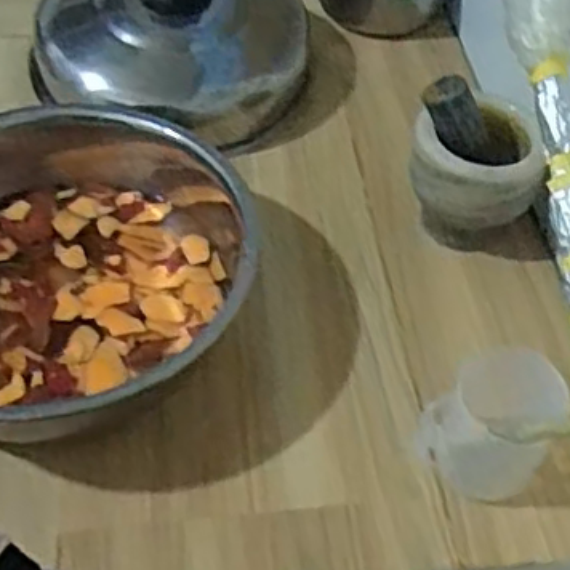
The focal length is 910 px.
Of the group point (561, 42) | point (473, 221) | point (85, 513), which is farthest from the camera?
point (473, 221)

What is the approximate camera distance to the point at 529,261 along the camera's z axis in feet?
2.417

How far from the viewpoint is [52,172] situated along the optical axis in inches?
31.04

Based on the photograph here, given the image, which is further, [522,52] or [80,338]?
[80,338]

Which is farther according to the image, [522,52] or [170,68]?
[170,68]

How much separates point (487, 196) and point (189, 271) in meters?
0.232

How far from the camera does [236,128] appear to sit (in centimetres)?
80.9

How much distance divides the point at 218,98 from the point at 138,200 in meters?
0.131

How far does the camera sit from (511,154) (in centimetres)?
68.7

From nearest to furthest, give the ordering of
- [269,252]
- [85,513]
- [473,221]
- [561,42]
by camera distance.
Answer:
1. [561,42]
2. [85,513]
3. [473,221]
4. [269,252]

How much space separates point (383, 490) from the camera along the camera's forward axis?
627mm

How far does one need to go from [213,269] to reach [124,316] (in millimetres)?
76

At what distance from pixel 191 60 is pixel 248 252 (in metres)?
0.247

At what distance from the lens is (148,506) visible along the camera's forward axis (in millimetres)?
603

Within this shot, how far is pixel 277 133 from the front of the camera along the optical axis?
2.778ft

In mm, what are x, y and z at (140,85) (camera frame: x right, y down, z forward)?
(-128, -176, 793)

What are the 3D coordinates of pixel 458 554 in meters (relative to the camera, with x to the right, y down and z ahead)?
(0.112, 0.172, 0.595)

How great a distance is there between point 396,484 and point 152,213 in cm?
28.2

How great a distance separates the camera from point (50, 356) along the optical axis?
642mm

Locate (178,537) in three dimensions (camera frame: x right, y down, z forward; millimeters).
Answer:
(-67, 159, 597)

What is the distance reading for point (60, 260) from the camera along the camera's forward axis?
0.698m

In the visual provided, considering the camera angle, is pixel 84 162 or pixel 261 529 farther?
pixel 84 162

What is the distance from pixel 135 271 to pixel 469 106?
0.281 m
